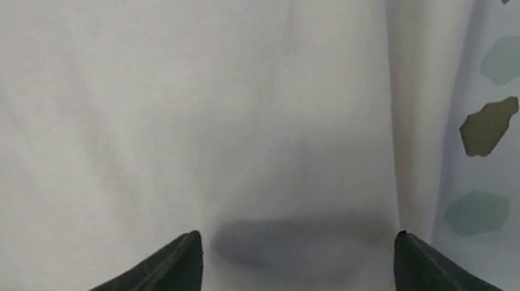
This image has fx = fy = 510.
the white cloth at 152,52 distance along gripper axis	1.8in
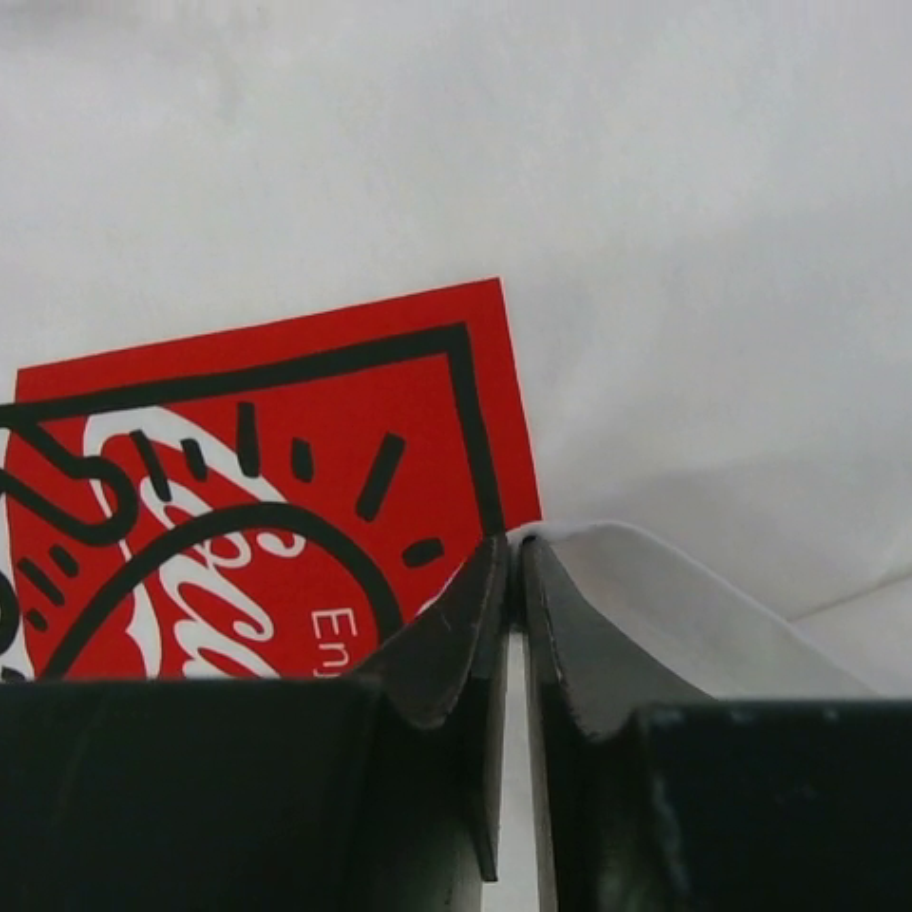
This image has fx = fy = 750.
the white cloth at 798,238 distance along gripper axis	2.6in
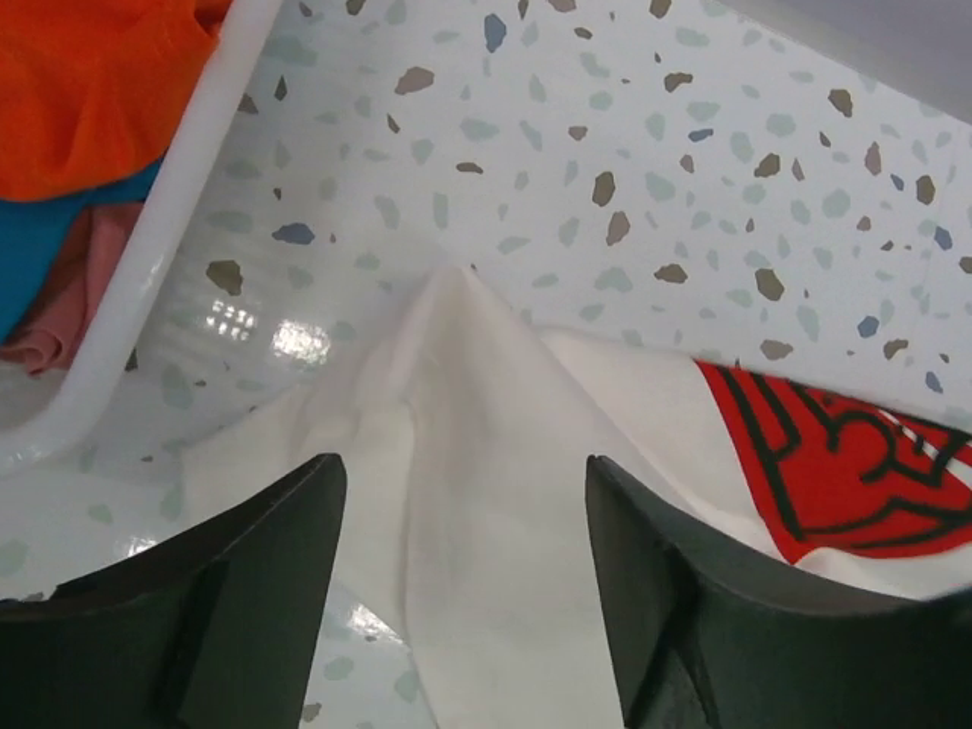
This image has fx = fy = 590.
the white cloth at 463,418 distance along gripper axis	3.9in
